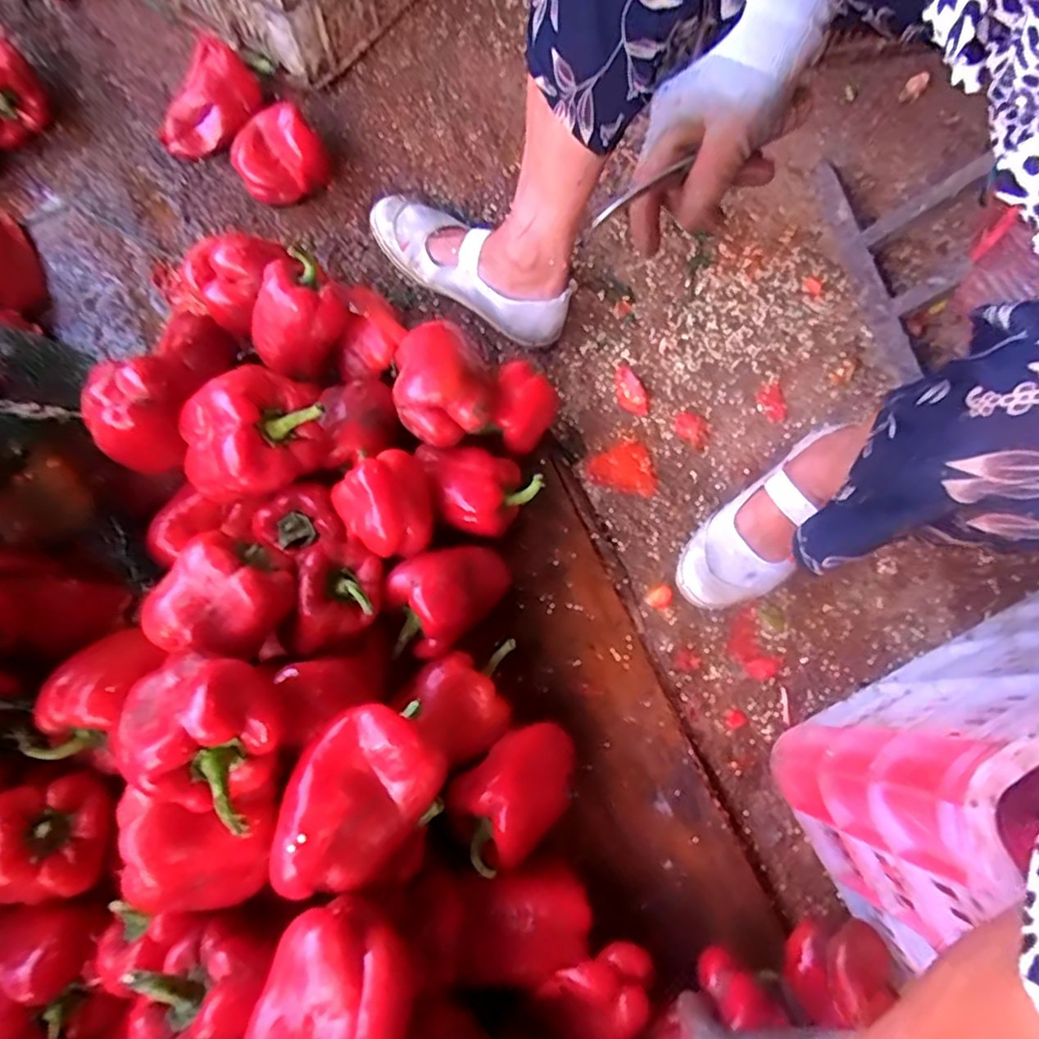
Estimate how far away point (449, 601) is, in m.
0.530
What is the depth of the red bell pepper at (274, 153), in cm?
76.3
